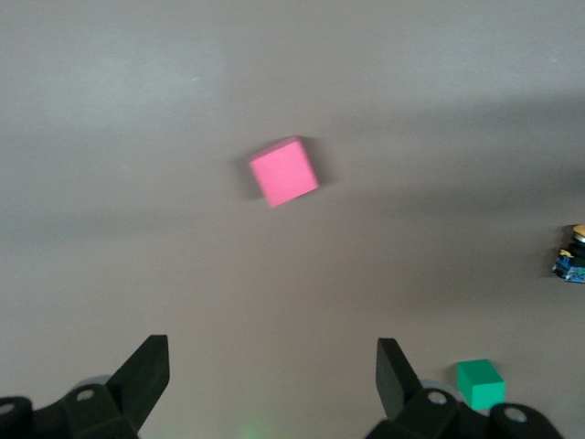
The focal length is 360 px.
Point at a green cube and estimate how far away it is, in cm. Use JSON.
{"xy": [480, 383], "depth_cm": 53.2}
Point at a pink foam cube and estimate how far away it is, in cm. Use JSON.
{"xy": [281, 168], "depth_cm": 40.0}
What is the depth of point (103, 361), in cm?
56.3
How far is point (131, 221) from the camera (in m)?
0.483
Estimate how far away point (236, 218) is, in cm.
48.4
